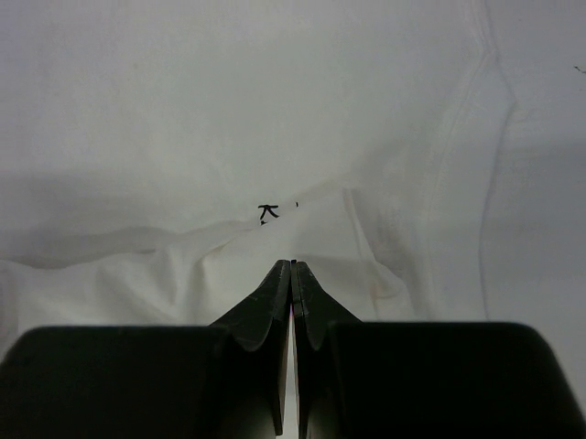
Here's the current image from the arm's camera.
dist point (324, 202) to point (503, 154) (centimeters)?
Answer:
8.5 centimeters
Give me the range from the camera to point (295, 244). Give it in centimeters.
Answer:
17.9 centimeters
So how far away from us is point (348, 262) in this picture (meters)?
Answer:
0.178 meters
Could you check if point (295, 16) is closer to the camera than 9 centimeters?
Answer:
no
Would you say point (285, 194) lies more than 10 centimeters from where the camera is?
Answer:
yes
